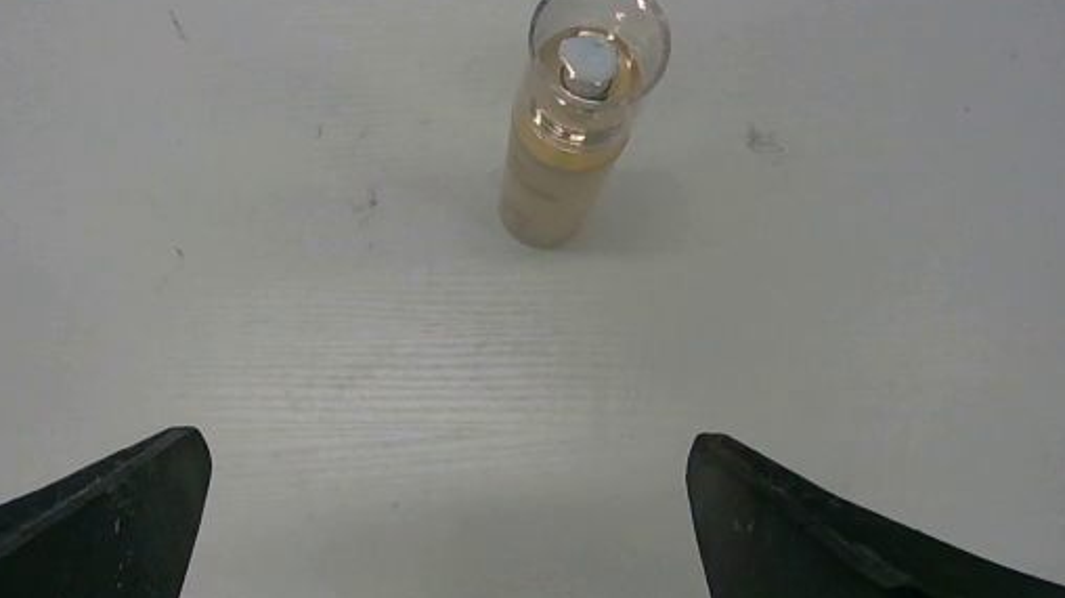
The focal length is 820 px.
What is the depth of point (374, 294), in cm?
38.8
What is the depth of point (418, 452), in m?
0.379
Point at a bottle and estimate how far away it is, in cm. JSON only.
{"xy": [575, 131], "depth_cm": 26.1}
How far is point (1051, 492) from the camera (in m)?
0.381
